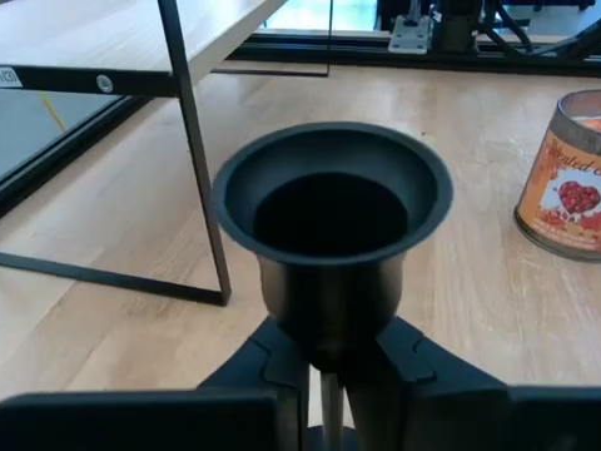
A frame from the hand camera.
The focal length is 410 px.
nearer the camera? the spot at pixel (331, 105) or the cup at pixel (329, 328)
1. the spot at pixel (331, 105)
2. the cup at pixel (329, 328)
-> 2
nearer the camera? the spot at pixel (574, 407) or the spot at pixel (530, 87)
1. the spot at pixel (574, 407)
2. the spot at pixel (530, 87)
-> 1
nearer the camera? the spot at pixel (16, 155) or the spot at pixel (264, 216)
1. the spot at pixel (16, 155)
2. the spot at pixel (264, 216)
-> 2
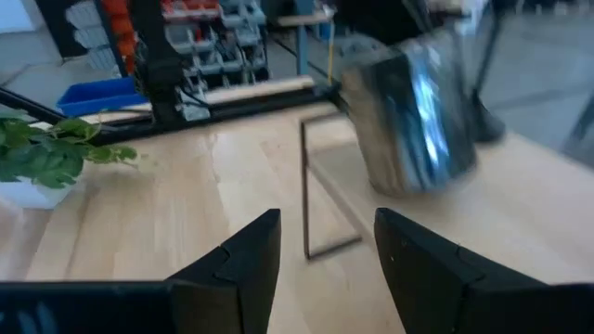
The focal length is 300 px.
nearer the camera? the spot at pixel (574, 92) or the spot at pixel (438, 121)
1. the spot at pixel (574, 92)
2. the spot at pixel (438, 121)
-> 2
nearer the camera? the spot at pixel (503, 54) or the spot at pixel (428, 98)
1. the spot at pixel (503, 54)
2. the spot at pixel (428, 98)
-> 2
nearer the camera? the spot at pixel (453, 35) or the spot at pixel (108, 253)
1. the spot at pixel (453, 35)
2. the spot at pixel (108, 253)
-> 1
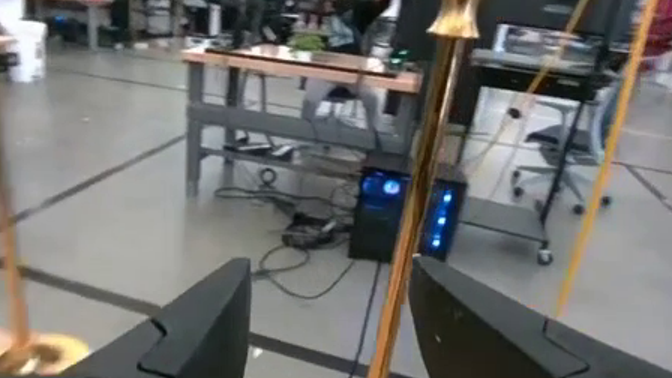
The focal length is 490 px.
nearer the camera? the spot at pixel (240, 123) or the spot at pixel (180, 89)
1. the spot at pixel (240, 123)
2. the spot at pixel (180, 89)
-> 1
nearer the camera? the spot at pixel (347, 222) or the spot at pixel (500, 206)
1. the spot at pixel (347, 222)
2. the spot at pixel (500, 206)
-> 1
